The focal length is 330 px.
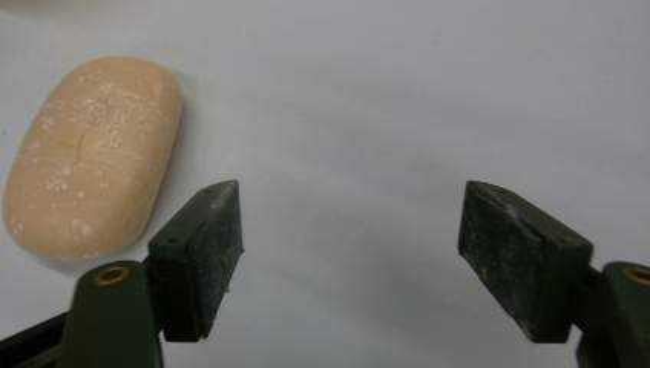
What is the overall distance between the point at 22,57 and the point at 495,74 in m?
0.241

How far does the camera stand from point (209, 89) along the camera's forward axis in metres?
0.162

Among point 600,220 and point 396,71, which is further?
point 396,71

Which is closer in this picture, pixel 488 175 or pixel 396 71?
pixel 488 175

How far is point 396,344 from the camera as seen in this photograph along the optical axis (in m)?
0.117

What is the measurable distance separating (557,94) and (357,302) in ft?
0.446

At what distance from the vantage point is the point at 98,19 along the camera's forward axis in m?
0.182

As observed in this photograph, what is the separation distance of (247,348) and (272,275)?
2.6cm

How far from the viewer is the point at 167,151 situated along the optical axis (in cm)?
13.6

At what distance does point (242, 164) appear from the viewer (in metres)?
0.146

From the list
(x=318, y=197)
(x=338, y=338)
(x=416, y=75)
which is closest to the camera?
(x=338, y=338)

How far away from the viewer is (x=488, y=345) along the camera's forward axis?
117 millimetres

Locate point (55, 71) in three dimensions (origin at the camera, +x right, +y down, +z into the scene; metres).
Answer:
(-0.136, -0.057, 0.168)

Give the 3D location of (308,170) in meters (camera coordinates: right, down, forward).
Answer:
(-0.007, -0.005, 0.144)

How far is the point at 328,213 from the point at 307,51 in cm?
8.8

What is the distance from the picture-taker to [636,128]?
150 millimetres

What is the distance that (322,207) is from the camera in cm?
13.7

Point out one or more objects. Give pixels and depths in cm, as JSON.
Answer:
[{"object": "roll", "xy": [91, 154], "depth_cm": 12.2}]
